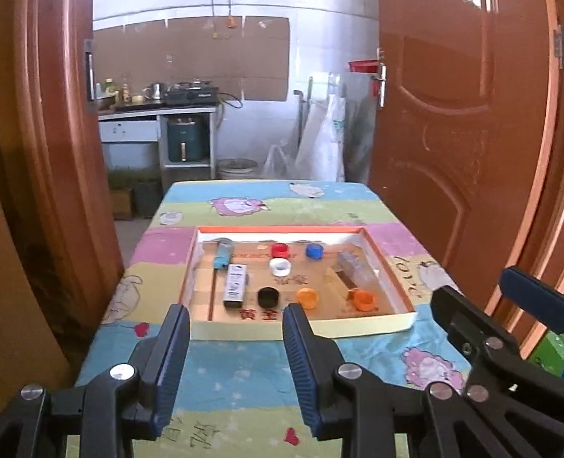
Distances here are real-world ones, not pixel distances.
What's the distance between pixel (367, 352) and pixel (456, 265)? Answer: 60.6cm
Could you figure out which of pixel (456, 265) and pixel (367, 352) is farther away? Answer: Pixel (456, 265)
Tell me the distance between the camera and pixel (63, 285). Answer: 28.8cm
Does pixel (468, 53) fall at a range of less than 40cm from the camera? Reply YES or NO. Answer: NO
Quick one: depth of pixel (50, 185)? Answer: 25.3cm
Tell me the distance between pixel (63, 285) and pixel (468, 53). Answer: 98.5cm
Am I right that pixel (451, 309) is closer to the camera than pixel (441, 234), or not? Reply YES or NO. Answer: YES
